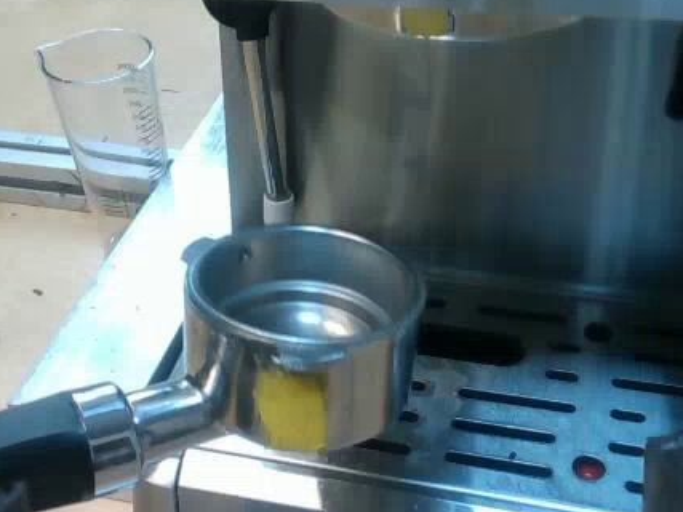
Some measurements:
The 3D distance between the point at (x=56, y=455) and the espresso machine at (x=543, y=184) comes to 22.7 cm.
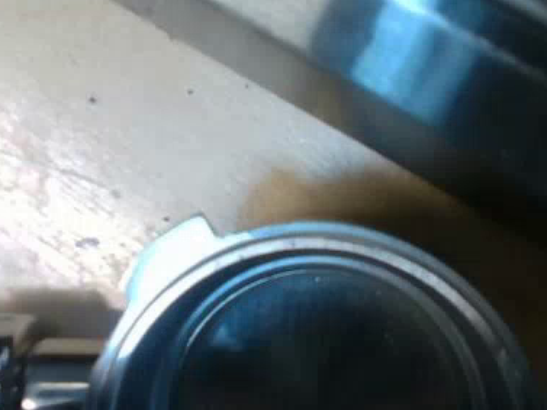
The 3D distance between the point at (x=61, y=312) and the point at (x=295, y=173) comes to 4.9 cm.
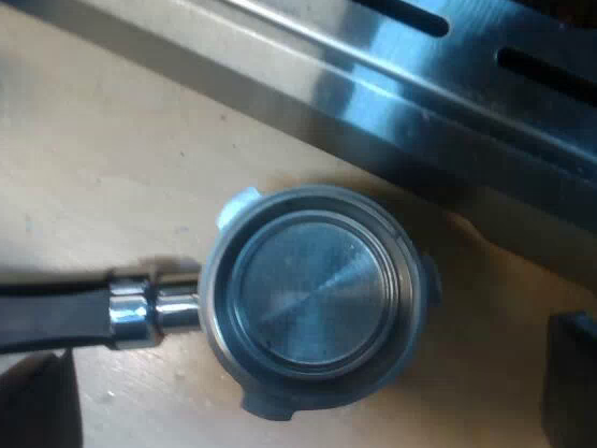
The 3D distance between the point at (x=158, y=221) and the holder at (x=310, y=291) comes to 6.3 cm.
